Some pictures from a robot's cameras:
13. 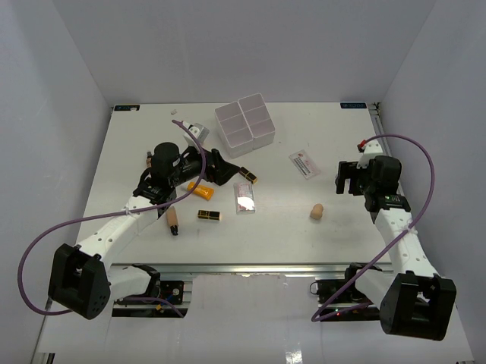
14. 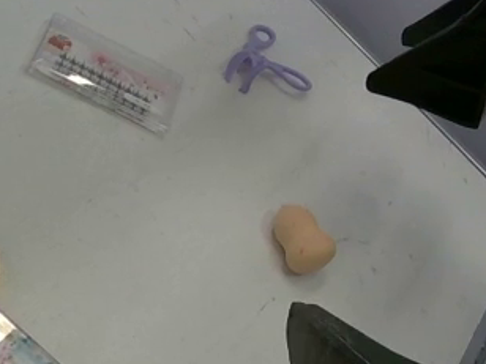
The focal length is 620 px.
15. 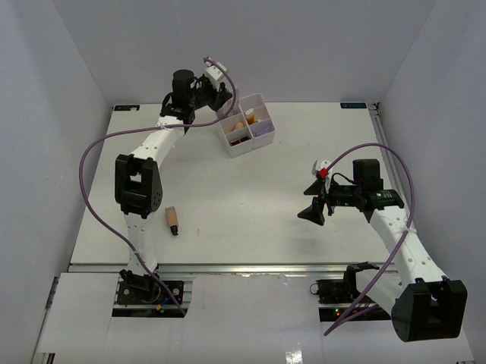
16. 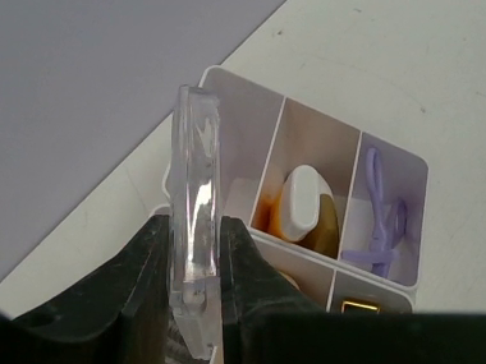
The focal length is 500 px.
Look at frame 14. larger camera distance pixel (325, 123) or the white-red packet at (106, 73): pixel (325, 123)
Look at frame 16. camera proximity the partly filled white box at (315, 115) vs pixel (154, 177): the partly filled white box at (315, 115)
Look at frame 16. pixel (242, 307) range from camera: 8.2 cm
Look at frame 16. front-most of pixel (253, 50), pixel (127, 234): pixel (127, 234)
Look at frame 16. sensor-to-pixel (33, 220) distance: 39.4 cm
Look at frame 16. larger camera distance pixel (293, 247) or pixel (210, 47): pixel (210, 47)
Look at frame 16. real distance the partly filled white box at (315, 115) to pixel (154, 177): 16.7 cm
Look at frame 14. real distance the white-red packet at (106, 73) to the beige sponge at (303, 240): 20.5 cm
